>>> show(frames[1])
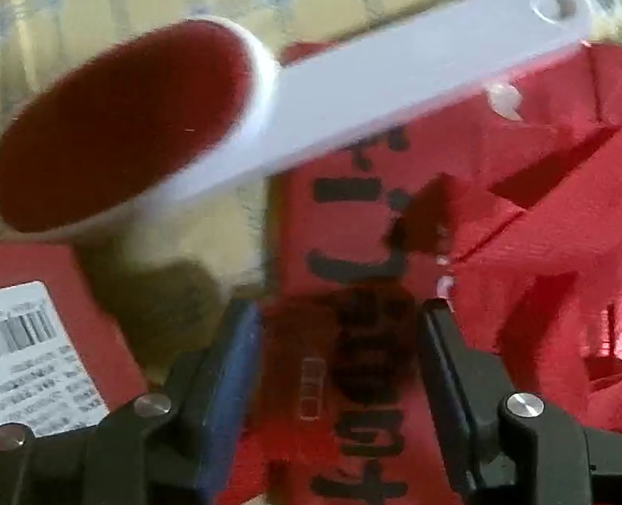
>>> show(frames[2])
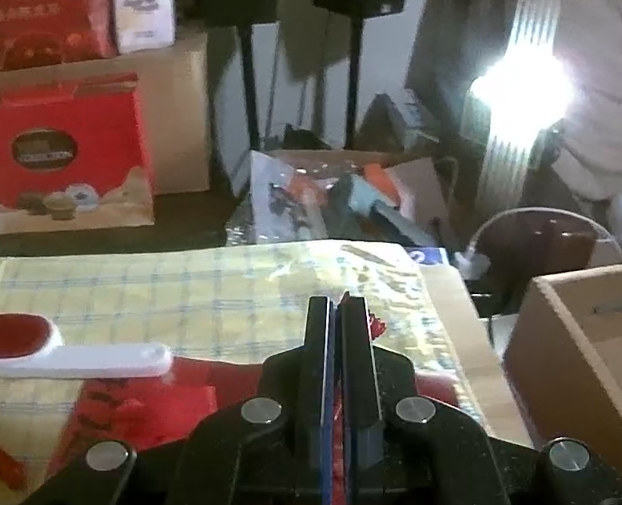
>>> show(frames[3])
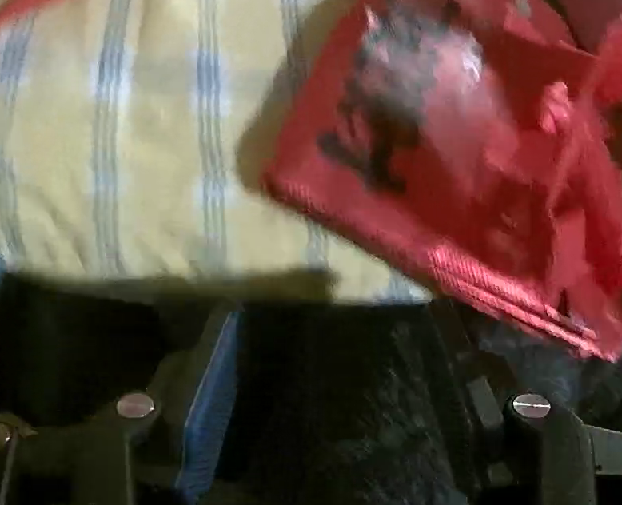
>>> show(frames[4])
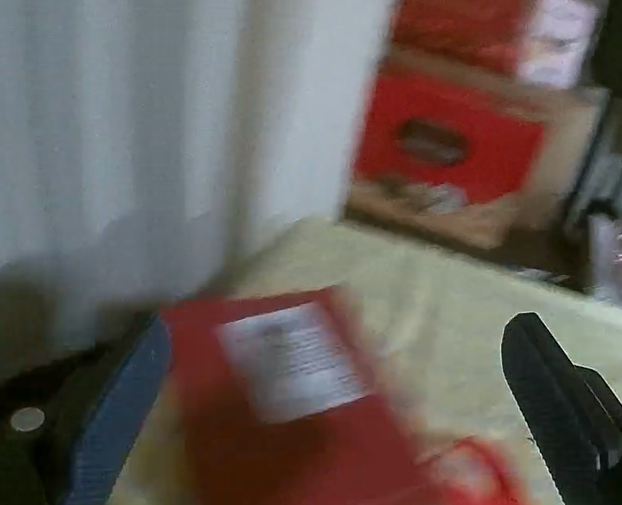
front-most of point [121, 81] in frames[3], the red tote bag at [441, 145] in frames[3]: point [121, 81] in frames[3]
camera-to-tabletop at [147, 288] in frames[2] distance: 42.9 cm
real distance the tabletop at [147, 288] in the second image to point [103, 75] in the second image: 43.8 cm
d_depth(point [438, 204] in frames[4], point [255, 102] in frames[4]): 35.4 cm
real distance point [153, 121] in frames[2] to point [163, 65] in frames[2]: 9.6 cm
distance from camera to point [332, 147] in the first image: 15.3 cm
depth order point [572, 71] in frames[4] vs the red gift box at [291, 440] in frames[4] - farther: point [572, 71] in frames[4]
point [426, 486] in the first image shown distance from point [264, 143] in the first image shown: 11.9 cm
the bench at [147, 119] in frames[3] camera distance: 12.8 cm
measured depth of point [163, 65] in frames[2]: 71.1 cm
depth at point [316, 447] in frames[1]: 14.5 cm
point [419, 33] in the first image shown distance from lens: 14.8 cm
